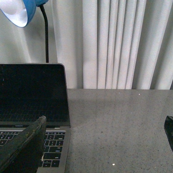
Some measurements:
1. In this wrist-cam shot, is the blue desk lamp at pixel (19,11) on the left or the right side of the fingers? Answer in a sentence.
With the gripper as reference, the blue desk lamp at pixel (19,11) sits to the left.
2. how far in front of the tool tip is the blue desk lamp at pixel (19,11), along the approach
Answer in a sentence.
Counting only the direction the gripper points, the blue desk lamp at pixel (19,11) is ahead of the jaw tips by 32.6 centimetres.
